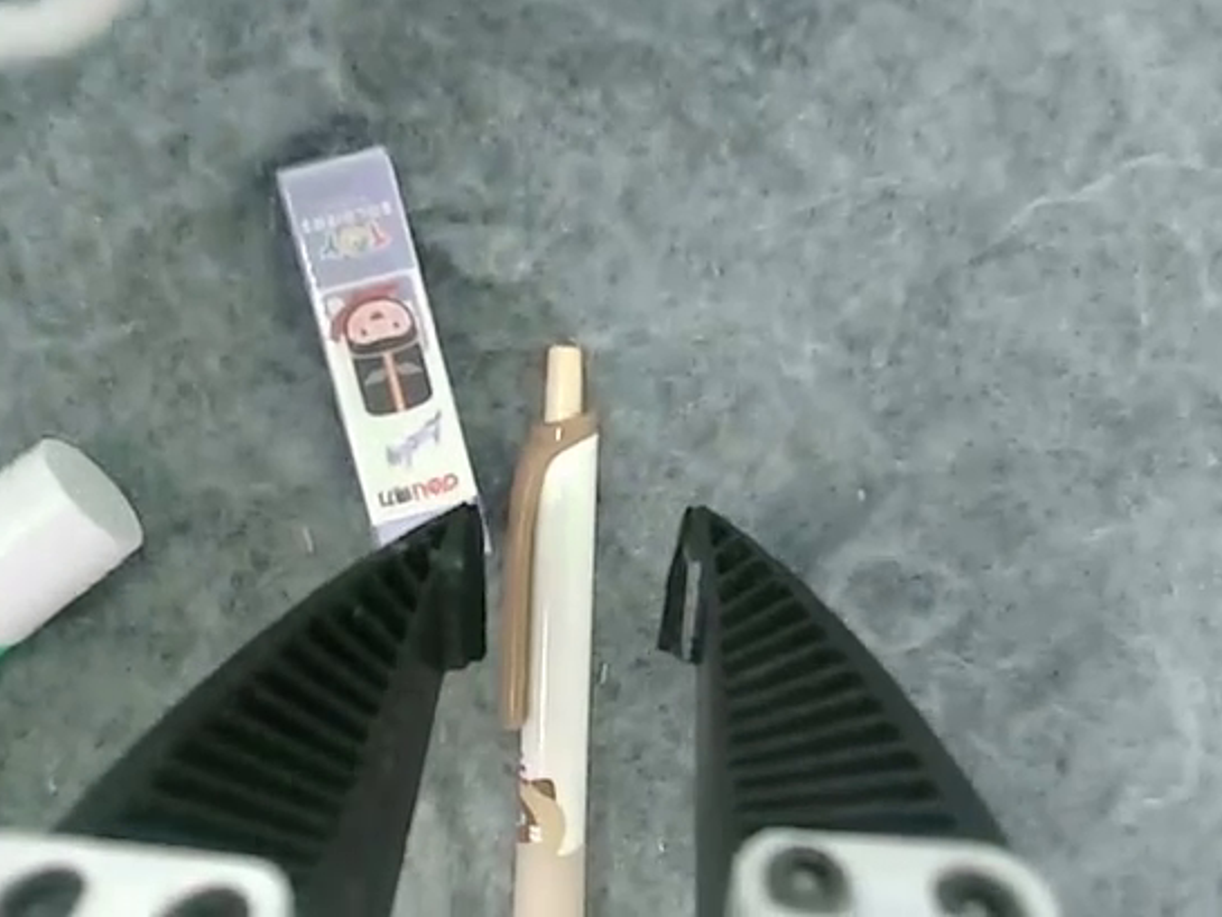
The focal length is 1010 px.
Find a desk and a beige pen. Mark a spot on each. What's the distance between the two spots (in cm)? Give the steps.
Desk: at (945, 178), depth ~ 16.8 cm
Beige pen: at (554, 489), depth ~ 15.3 cm
Offset in the image plane ~ 8.2 cm
Depth offset = 16.8 - 15.3 = 1.5 cm
Distance = sqrt(offset in the image plane**2 + depth offset**2) = sqrt(8.2**2 + 1.5**2) = 8.3 cm
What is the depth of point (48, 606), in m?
0.139
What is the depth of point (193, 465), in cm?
15.3
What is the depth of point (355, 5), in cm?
15.3
